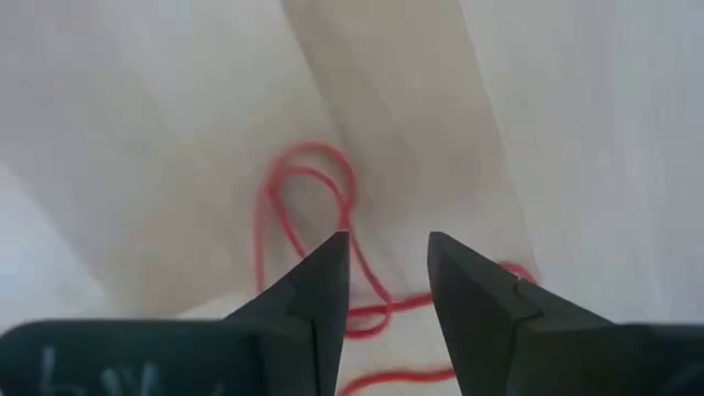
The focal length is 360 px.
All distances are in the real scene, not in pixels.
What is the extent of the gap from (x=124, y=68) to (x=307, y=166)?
0.191ft

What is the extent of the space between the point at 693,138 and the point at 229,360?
164 millimetres

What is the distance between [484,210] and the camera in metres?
0.12

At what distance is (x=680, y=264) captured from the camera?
139mm

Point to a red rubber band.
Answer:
[311, 172]

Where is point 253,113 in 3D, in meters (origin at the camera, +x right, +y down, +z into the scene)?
(-0.029, -0.025, 0.107)

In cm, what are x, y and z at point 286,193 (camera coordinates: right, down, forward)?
(-2.1, -0.2, 11.5)

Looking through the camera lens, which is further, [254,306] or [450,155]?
[450,155]

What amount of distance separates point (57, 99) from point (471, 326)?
0.409 ft

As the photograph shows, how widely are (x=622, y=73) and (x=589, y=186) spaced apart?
38mm

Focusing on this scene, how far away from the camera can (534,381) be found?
5.6cm

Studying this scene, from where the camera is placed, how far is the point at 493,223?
126 millimetres

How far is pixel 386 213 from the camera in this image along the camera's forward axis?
12.0cm

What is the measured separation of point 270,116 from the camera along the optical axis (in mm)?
107

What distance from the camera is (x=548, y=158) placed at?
0.12 m

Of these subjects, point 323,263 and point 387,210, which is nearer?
point 323,263

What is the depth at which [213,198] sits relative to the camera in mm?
113
